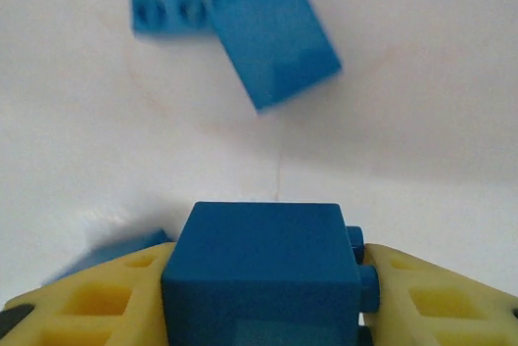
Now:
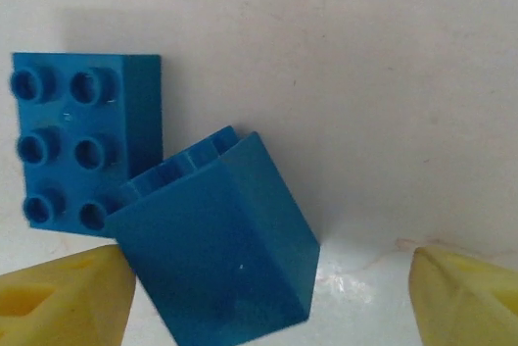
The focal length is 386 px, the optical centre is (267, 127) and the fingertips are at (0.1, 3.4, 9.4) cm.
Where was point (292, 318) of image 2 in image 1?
[327, 70]
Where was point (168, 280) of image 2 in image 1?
[247, 54]
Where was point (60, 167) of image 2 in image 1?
out of view
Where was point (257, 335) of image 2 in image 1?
[300, 87]
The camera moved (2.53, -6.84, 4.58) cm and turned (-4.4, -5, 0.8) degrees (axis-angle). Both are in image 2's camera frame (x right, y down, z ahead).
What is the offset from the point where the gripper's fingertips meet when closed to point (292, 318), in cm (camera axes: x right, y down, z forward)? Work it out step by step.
In image 1: (327, 70)
Lens distortion: small
Corrected for the turn = (327, 70) rotated by (4.4, 5, -0.8) degrees = (362, 37)
Disparity in y = 37 − 318 = -281 px
Pixels from centre = 37 − 127 = -90 px
Depth = (focal length × move down − pixels from centre × move ahead) ÷ disparity = (386 × (-6.84) − (-90) × 4.58) ÷ (-281) = (-2640.24 − (-412.2)) ÷ (-281) = -2228.04 ÷ (-281) = 7.9 cm
Right of the camera = (x − centre x) × depth ÷ focal length = (292 − 267) × 7.9 ÷ 386 = 0.5 cm
Down from the camera = (y − centre y) × depth ÷ focal length = (318 − 127) × 7.9 ÷ 386 = 3.9 cm
Offset = (right, down, depth) − fingertips = (0.5, 3.9, 7.9) − (0.1, 3.4, 9.4) = (0.4, 0.5, -1.5) cm
If I closed now, would that point be between the fingertips? yes
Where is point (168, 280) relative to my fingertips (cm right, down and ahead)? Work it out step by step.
In image 1: (247, 54)
Lens distortion: small
Corrected for the turn = (247, 54) rotated by (4.4, 5, -0.8) degrees = (279, 23)
Disparity in y = 23 − 280 = -257 px
Pixels from centre = 23 − 127 = -104 px
Depth = (focal length × move down − pixels from centre × move ahead) ÷ disparity = (386 × (-6.84) − (-104) × 4.58) ÷ (-257) = (-2640.24 − (-476.32)) ÷ (-257) = -2163.92 ÷ (-257) = 8.4 cm
Right of the camera = (x − centre x) × depth ÷ focal length = (168 − 267) × 8.4 ÷ 386 = -2.2 cm
Down from the camera = (y − centre y) × depth ÷ focal length = (280 − 127) × 8.4 ÷ 386 = 3.3 cm
Offset = (right, down, depth) − fingertips = (-2.2, 3.3, 8.4) − (0.1, 3.4, 9.4) = (-2.3, -0.1, -1.0) cm
If I closed now, would that point be between the fingertips? maybe
